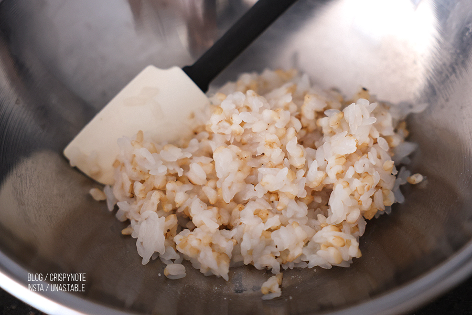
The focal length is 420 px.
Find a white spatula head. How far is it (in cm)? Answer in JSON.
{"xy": [134, 115], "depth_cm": 22.0}
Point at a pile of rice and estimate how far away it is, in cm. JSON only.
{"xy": [264, 180], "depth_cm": 18.4}
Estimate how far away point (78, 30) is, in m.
0.225
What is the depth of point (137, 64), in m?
0.246
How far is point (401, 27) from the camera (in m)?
0.223
